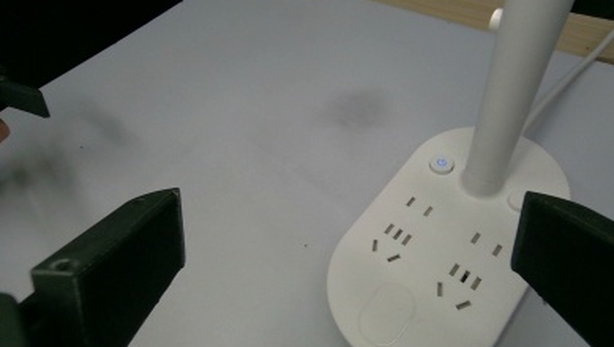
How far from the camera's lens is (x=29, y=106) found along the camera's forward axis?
1.016 feet

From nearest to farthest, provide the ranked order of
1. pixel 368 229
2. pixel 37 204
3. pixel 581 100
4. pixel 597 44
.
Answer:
pixel 368 229
pixel 581 100
pixel 597 44
pixel 37 204

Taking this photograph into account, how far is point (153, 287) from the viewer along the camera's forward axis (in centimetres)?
7.6

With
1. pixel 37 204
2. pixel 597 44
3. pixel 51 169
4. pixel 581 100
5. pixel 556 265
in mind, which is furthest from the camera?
pixel 51 169

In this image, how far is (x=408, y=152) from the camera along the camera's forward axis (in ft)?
0.917

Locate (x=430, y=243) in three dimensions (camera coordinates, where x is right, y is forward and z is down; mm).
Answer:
(73, 203, 42)

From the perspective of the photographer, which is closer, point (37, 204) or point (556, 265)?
point (556, 265)

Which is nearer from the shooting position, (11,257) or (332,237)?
(332,237)

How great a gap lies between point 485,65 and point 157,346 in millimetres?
357

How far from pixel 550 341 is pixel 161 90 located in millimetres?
434

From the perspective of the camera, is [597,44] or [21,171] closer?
[597,44]

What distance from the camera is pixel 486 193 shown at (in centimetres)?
20.8

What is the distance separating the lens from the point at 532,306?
0.644 ft

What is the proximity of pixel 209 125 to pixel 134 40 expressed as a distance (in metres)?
0.266

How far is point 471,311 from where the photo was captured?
0.580 ft

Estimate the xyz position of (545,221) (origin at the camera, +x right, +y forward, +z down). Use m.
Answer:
(0.056, 0.080, 0.011)

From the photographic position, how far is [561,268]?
2.99 inches

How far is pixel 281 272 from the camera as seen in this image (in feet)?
0.806

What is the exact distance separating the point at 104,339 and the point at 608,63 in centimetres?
38.8

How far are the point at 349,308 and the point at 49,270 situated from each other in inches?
6.40

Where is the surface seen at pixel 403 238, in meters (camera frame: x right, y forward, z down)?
(0.059, 0.208, 0.040)

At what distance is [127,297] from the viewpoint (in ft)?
0.221

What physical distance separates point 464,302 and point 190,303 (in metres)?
0.183
